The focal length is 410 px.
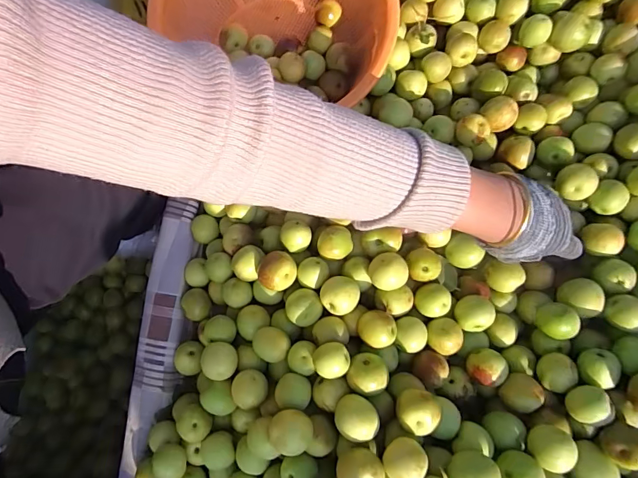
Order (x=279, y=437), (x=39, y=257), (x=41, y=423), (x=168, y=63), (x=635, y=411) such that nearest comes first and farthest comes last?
(x=168, y=63), (x=279, y=437), (x=635, y=411), (x=39, y=257), (x=41, y=423)

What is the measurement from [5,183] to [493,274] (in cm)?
49.0

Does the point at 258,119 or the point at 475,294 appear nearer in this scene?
the point at 258,119

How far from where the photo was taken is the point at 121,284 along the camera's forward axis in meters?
0.663

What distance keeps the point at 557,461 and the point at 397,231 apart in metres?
0.220

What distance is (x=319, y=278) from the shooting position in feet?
1.303

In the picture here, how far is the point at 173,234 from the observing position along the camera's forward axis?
0.445 metres

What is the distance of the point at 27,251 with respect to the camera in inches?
16.44

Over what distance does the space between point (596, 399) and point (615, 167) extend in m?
0.229

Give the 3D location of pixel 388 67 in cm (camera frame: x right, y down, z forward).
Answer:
(7.5, -19.0, 46.2)

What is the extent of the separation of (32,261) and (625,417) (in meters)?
0.586

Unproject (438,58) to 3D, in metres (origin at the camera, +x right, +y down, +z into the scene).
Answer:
(0.130, -0.199, 0.465)

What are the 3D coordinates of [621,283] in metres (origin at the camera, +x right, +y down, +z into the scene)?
(0.274, 0.041, 0.402)

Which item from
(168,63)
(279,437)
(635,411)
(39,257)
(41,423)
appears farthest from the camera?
(41,423)

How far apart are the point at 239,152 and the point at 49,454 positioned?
62.3 cm

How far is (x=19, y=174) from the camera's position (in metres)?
0.386

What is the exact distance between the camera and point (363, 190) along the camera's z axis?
26.9cm

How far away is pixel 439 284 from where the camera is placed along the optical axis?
1.306ft

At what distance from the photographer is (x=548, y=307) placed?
395 millimetres

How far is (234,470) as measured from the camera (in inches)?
14.51

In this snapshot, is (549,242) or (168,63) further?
(549,242)

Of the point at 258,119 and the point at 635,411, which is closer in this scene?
the point at 258,119

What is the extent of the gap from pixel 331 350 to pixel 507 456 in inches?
6.37
